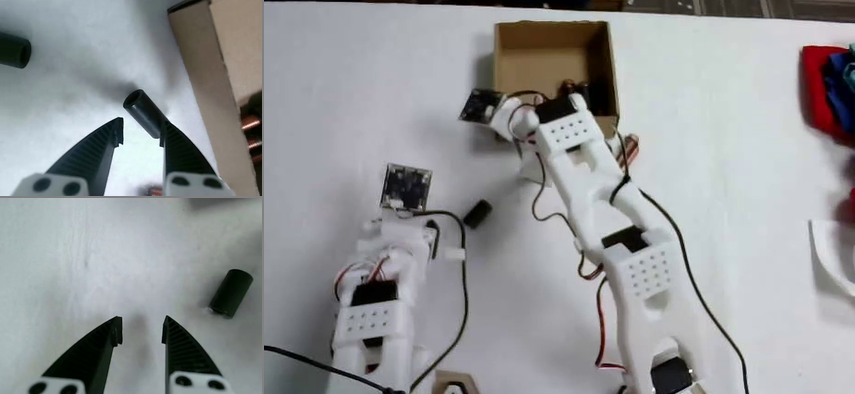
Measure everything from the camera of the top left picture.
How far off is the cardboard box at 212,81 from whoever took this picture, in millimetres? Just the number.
114
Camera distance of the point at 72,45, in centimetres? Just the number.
11.6
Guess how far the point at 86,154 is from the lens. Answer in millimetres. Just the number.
94
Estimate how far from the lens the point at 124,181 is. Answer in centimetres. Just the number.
16.0
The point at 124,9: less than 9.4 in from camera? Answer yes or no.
Yes.
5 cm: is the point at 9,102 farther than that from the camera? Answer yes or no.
Yes.
